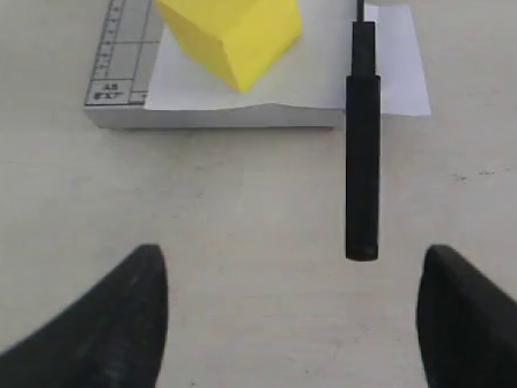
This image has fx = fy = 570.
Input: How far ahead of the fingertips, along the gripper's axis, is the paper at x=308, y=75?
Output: 25.7 centimeters
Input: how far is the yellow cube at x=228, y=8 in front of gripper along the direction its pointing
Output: 22.9 centimeters
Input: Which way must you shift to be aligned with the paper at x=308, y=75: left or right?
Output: right
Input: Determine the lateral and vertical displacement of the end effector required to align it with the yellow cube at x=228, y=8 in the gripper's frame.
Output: left: 3.5 centimeters, then up: 2.7 centimeters
